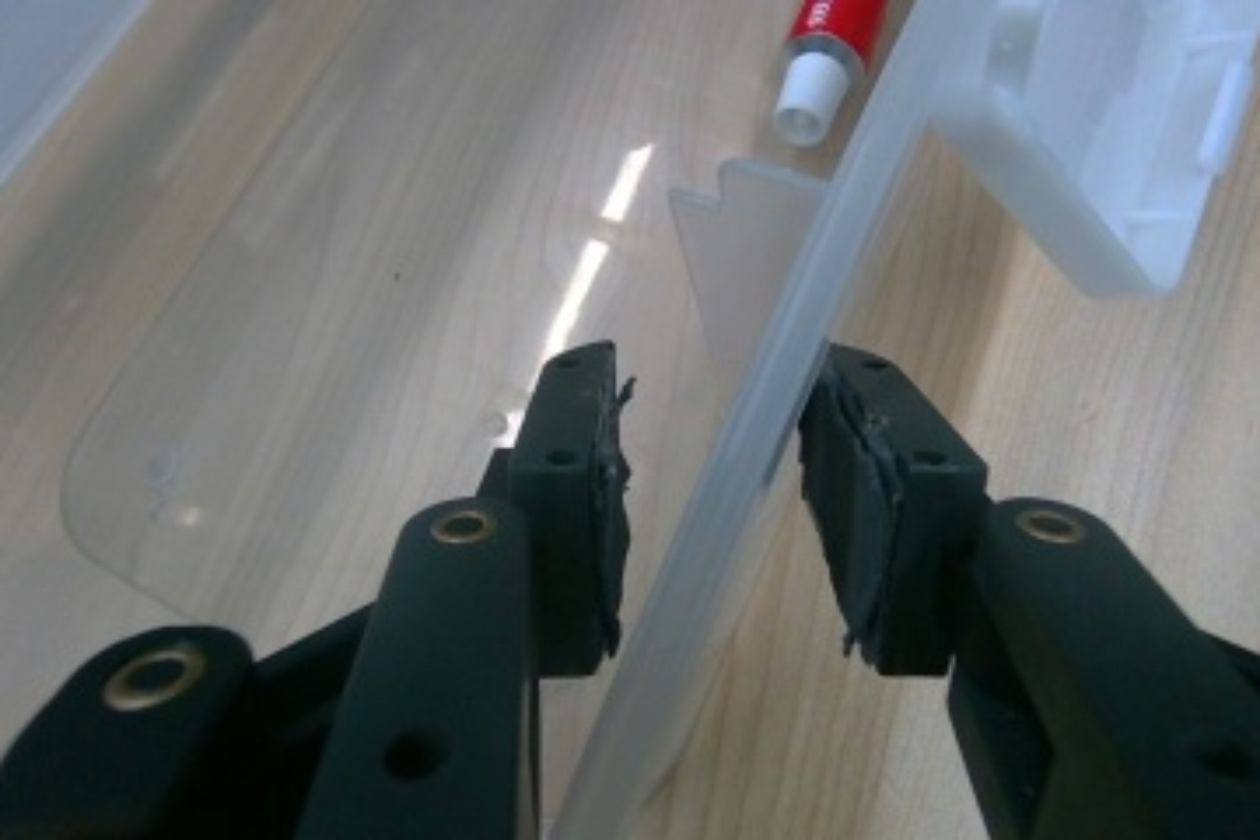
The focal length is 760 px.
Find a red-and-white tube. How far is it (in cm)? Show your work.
Location: (827, 57)
Opposite edges: (793, 57), (859, 79)
Apparent size = sqrt((859 - 793)^2 + (79 - 57)^2) = 70 px
True size ≈ 1.7 cm
Distance = focal length * true size / apparent size = 760 * 1.7 / 70 = 18.5 cm
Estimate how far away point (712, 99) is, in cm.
20.2
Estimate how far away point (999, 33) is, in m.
0.086
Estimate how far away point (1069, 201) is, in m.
0.102
